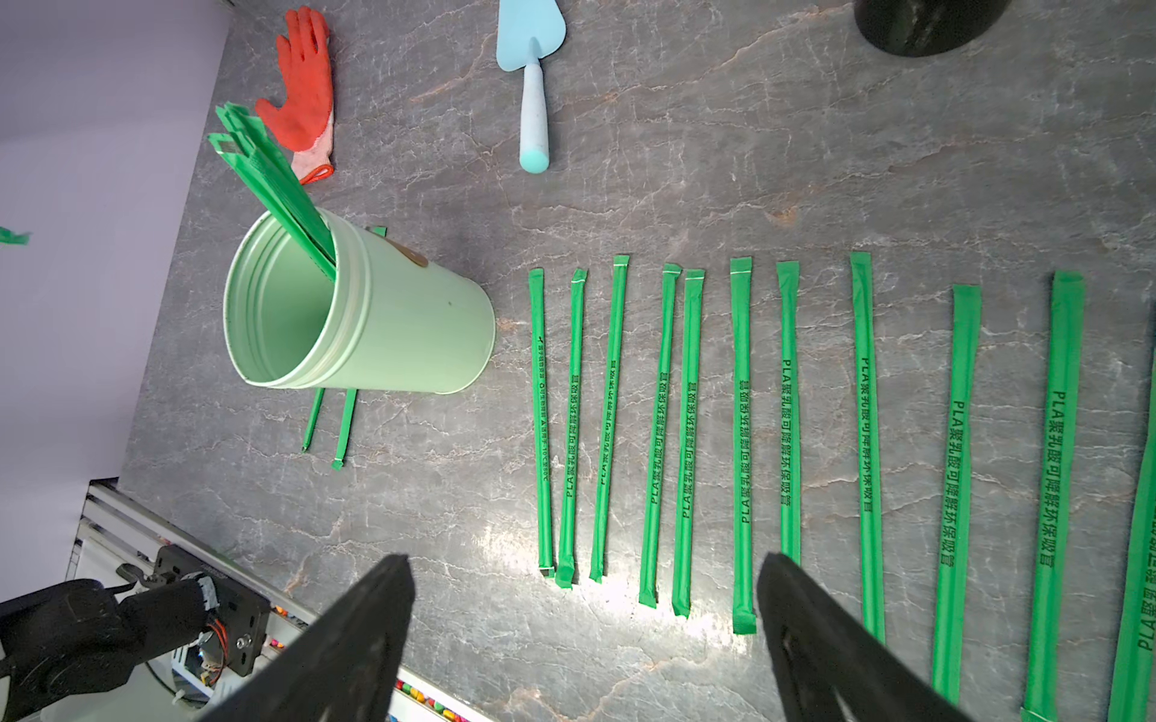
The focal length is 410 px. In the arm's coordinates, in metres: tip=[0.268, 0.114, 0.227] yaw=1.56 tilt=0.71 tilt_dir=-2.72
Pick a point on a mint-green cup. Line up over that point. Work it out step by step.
Mint-green cup: at (391, 327)
Where the gripper would land: (684, 476)
Error right in the image ≈ -0.168 m
Error up in the image ≈ 0.091 m
Image right, in the arm's axes = (cos(yaw), sin(yaw)) = (cos(1.56), sin(1.56)) = (0.011, 1.000)
Image up, in the arm's axes = (-sin(yaw), cos(yaw)) = (-1.000, 0.011)
Move = error right × image right + error up × image up = -0.168 × (0.011, 1.000) + 0.091 × (-1.000, 0.011) = (-0.093, -0.167) m
Goal = tip + move = (0.268, 0.114) + (-0.093, -0.167) = (0.175, -0.053) m
Length of the move = √((-0.093)² + (-0.167)²) = 0.191 m
Lined up before moving (within 0.02 m)? 0.191 ≥ 0.02, so no
